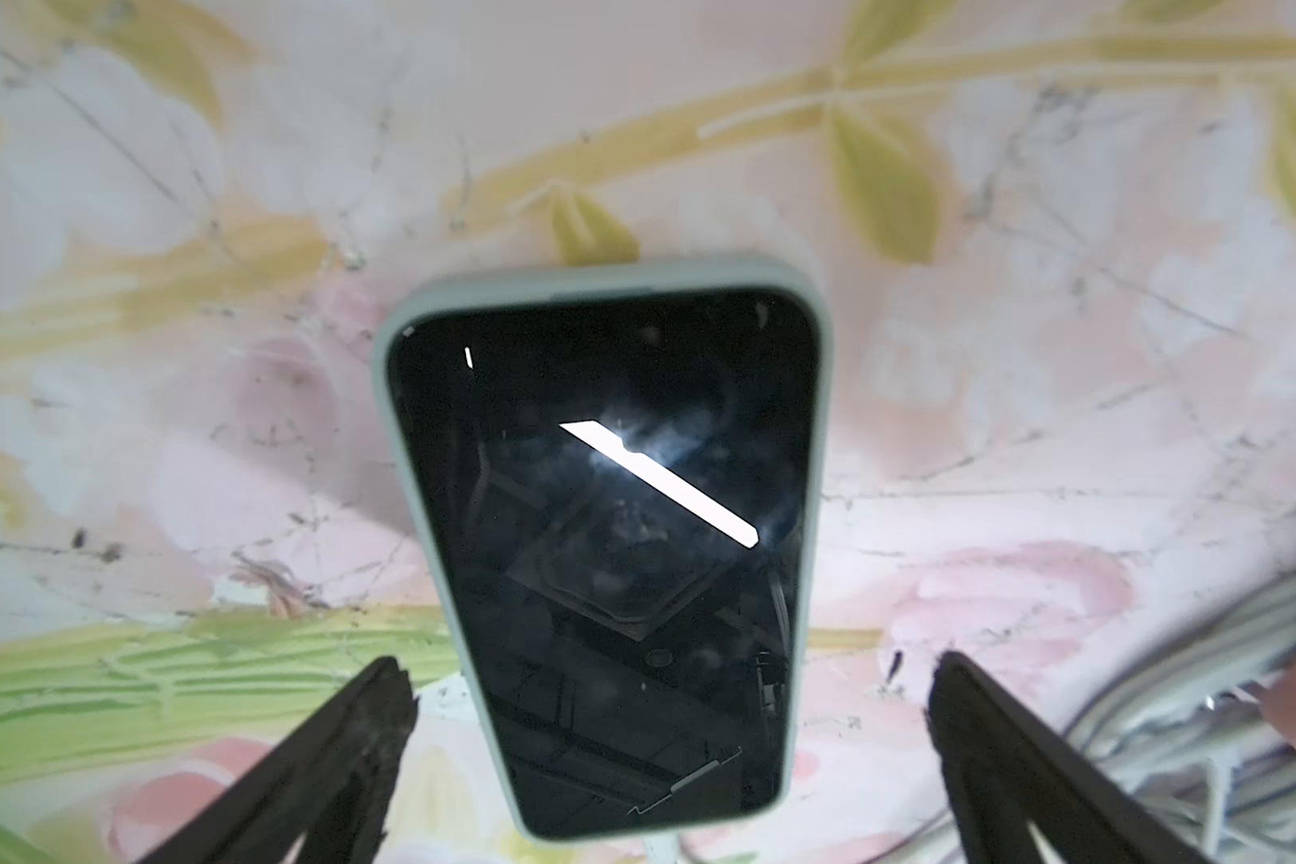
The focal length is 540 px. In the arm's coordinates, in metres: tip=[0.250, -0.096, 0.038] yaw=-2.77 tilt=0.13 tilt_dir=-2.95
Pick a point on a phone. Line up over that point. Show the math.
Phone: at (607, 405)
Spot straight below the gripper: (658, 596)
Offset right in the picture ≈ -0.008 m
Offset up in the picture ≈ 0.044 m
Picture right, in the arm's axes = (cos(yaw), sin(yaw)) = (cos(-2.77), sin(-2.77)) = (-0.932, -0.363)
Picture up, in the arm's axes = (-sin(yaw), cos(yaw)) = (0.363, -0.932)
Move = offset right * picture right + offset up * picture up = -0.008 * (-0.932, -0.363) + 0.044 * (0.363, -0.932) = (0.023, -0.038) m
New position = tip + move = (0.250, -0.096) + (0.023, -0.038) = (0.273, -0.134) m
Length of the move = sqrt(0.023^2 + (-0.038)^2) = 0.044 m
Lined up already (within 0.02 m)? 0.044 >= 0.02, so no
